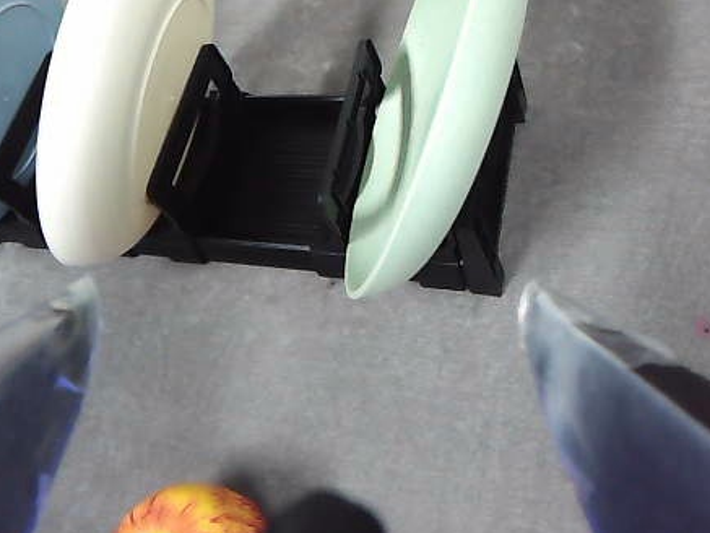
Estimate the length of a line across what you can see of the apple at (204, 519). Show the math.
True span ≈ 6.2 cm
Endpoints: (122, 519), (265, 519)
Span in pixels = 265 - 122 = 143 px
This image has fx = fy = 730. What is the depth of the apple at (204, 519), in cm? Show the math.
Distance from the camera = focal length · true span / span in pixels = 730 · 6.2 / 143 = 31.7 cm
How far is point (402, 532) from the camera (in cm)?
33.1
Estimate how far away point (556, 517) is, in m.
0.313
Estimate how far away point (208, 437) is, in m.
0.387
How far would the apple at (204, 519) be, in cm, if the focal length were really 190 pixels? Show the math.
Distance from the camera = focal length · true span / span in pixels = 190 · 6.2 / 143 = 8.2 cm
